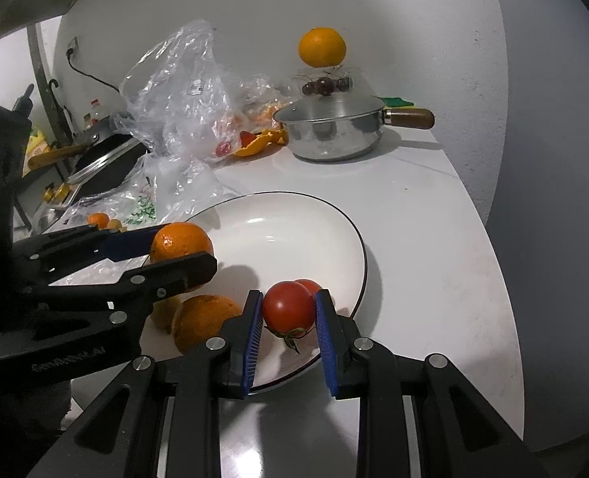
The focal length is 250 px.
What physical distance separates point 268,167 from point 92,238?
271mm

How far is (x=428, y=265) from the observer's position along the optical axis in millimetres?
169

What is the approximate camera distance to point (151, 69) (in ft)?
1.01

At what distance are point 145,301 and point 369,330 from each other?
0.13 metres

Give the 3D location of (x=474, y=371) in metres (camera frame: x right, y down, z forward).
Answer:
(0.106, 0.079, 0.102)

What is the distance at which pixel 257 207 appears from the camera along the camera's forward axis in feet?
0.76

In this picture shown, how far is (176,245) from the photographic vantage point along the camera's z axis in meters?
0.13

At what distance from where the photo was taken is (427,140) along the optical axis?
33.7cm

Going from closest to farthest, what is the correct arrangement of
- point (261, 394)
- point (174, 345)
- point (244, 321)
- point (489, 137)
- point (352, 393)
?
point (352, 393), point (244, 321), point (261, 394), point (174, 345), point (489, 137)

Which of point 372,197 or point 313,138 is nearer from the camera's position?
point 372,197

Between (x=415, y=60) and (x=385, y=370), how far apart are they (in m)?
0.63

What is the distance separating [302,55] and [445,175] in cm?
36.4

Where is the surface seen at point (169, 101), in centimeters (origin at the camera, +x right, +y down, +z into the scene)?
(-22.3, -24.5, 35.3)

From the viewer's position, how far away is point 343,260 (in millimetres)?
166

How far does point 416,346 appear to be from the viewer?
0.13 m

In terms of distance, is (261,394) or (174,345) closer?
(261,394)

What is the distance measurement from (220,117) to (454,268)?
1.290 ft

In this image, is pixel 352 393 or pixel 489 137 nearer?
pixel 352 393

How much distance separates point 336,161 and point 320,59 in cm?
24.4

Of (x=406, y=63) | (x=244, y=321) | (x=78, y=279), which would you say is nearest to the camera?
(x=244, y=321)

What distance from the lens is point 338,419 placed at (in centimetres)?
10.5

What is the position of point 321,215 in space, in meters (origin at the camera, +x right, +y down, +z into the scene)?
(0.022, -0.019, 0.199)

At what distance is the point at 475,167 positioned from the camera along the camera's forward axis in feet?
1.74
